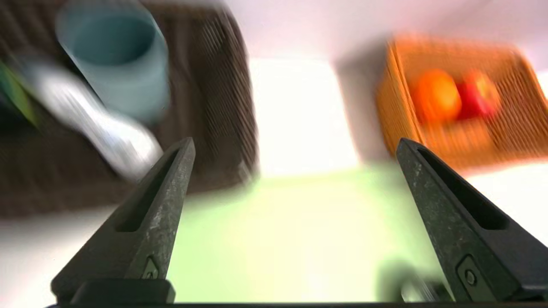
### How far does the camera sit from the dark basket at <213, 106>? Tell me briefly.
Somewhere near 0.320m.

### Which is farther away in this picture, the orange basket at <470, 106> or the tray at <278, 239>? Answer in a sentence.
The orange basket is the more distant one.

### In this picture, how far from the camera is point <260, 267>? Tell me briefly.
0.322m.

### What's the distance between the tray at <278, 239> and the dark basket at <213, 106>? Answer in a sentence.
It's about 0.177m.

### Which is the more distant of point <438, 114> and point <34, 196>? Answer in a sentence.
Point <438, 114> lies farther out.

